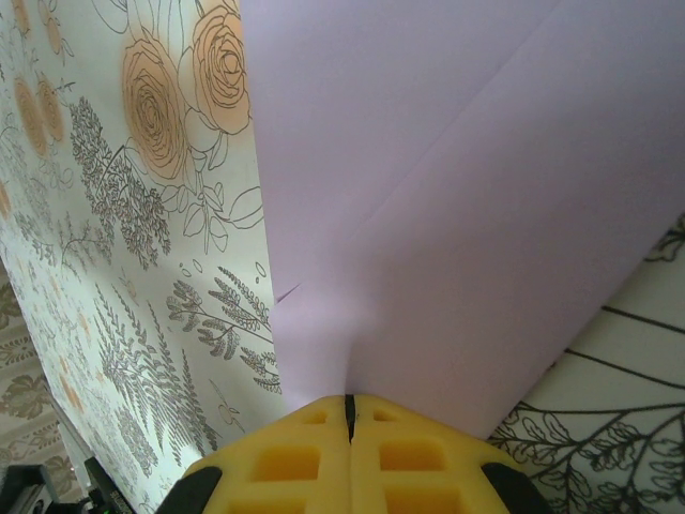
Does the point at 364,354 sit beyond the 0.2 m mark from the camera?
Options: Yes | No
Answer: No
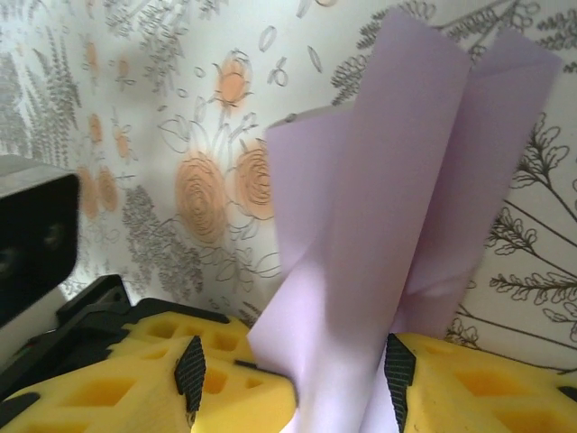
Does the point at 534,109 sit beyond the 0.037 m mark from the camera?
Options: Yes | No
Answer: Yes
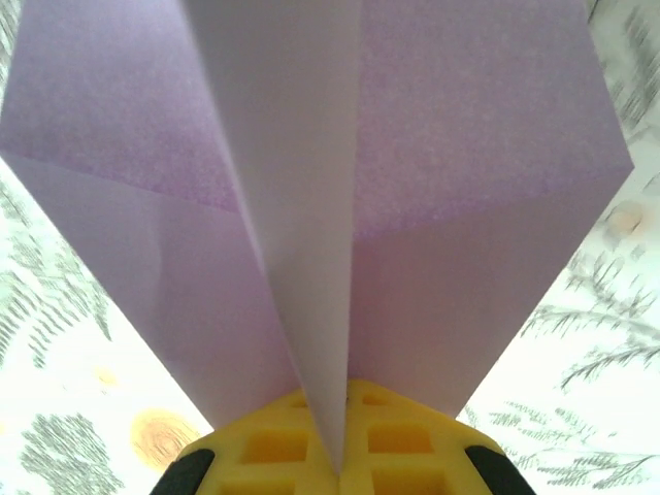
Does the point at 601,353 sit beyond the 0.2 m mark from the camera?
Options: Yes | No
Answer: No
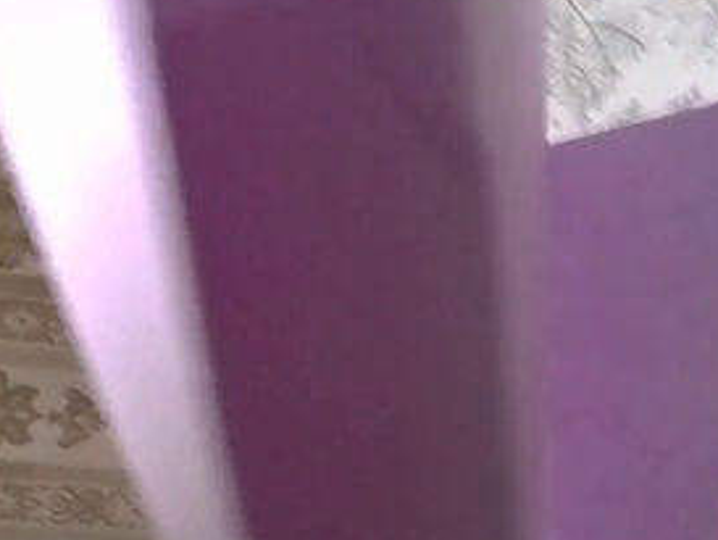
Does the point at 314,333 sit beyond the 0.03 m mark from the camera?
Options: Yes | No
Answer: Yes
